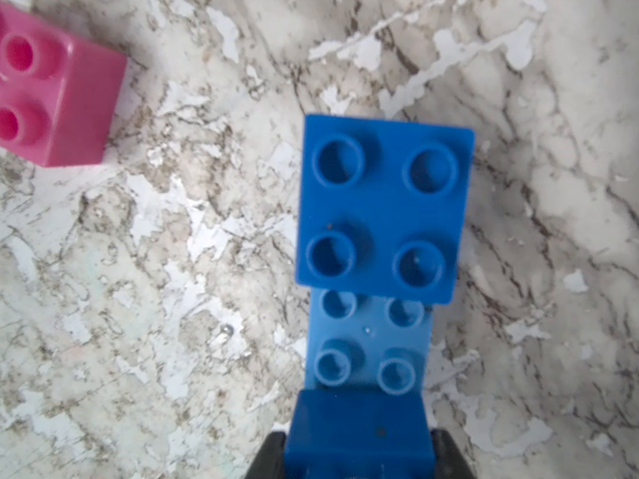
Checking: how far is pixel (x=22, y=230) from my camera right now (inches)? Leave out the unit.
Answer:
5.2
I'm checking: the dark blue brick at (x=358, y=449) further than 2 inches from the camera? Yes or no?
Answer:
Yes
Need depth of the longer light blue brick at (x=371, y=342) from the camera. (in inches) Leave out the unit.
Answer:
3.4
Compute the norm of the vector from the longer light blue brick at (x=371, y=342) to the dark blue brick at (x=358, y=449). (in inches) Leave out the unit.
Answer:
0.8
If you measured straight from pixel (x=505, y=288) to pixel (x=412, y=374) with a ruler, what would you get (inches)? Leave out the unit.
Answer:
1.8
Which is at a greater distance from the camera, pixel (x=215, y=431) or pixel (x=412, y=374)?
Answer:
pixel (x=215, y=431)
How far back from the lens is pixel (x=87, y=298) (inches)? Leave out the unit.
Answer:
5.2
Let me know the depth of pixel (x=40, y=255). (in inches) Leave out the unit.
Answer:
5.2
